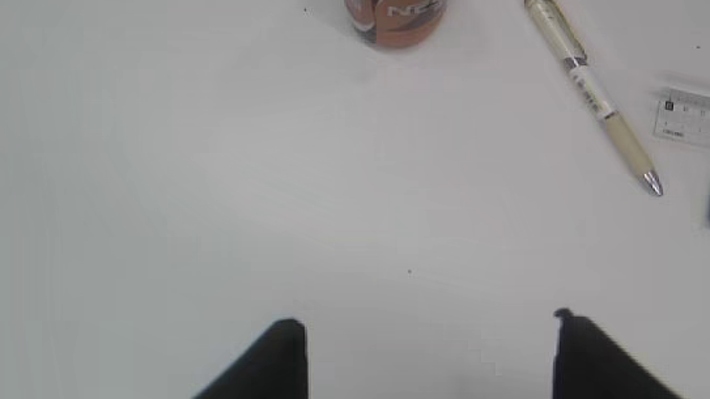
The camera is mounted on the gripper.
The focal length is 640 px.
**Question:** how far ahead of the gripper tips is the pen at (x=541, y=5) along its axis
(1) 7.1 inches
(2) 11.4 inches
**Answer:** 2

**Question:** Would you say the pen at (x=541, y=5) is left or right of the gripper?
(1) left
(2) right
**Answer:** 2

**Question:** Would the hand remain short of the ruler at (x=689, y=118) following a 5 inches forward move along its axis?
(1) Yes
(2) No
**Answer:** 1

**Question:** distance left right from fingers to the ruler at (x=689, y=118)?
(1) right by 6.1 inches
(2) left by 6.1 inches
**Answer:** 1

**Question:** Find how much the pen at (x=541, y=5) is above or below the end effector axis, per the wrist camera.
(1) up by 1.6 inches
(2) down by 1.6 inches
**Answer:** 1

